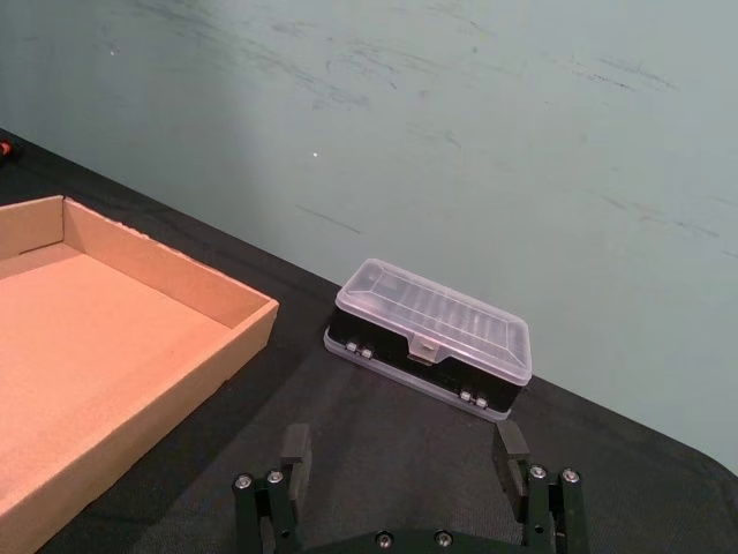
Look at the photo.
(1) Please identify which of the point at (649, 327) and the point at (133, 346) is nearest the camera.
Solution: the point at (133, 346)
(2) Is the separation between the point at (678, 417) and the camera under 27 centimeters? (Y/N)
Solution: N
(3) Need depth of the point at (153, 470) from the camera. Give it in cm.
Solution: 24.5 centimeters
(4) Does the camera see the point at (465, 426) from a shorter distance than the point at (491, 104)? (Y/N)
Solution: Y
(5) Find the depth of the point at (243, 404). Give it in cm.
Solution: 30.9 centimeters
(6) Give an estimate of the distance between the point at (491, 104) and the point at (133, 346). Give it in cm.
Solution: 50.2 centimeters
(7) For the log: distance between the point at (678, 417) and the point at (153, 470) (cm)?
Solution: 71.0 centimeters
